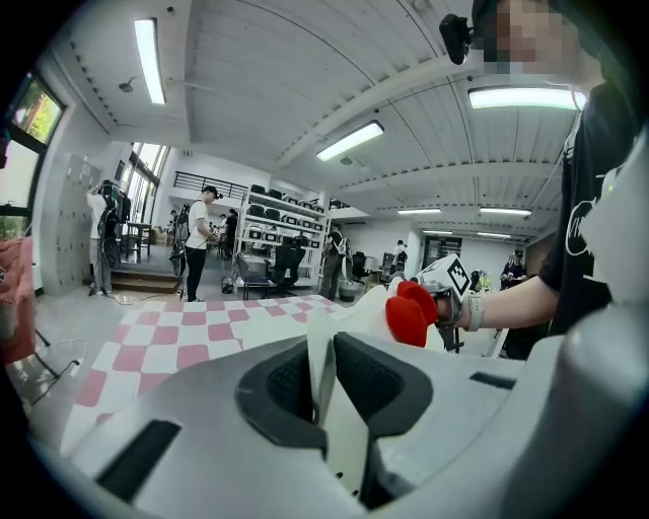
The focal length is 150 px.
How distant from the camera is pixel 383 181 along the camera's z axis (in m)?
3.28

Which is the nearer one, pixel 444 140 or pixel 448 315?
pixel 448 315

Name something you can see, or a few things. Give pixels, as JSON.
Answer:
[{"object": "red bow", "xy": [411, 311]}, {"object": "backpack", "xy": [325, 350]}]

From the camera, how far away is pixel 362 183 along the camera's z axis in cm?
374.6

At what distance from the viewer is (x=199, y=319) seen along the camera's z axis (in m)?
0.36

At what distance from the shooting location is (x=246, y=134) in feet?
7.18

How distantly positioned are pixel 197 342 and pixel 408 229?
6059mm

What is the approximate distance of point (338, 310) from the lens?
2.181 ft

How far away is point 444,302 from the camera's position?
0.23m

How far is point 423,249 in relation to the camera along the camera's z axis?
5.61 meters

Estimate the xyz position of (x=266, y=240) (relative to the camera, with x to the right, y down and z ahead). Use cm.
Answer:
(-123.5, -36.8, 303.1)

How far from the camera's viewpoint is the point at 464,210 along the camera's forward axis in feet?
11.13

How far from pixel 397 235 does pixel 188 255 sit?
228.46 inches

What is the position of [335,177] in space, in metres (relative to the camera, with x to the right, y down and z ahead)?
(0.239, -2.121, 3.745)

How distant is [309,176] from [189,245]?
3.32m

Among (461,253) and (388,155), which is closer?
(388,155)

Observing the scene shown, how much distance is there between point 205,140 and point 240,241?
2317 millimetres

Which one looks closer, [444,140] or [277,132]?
[444,140]
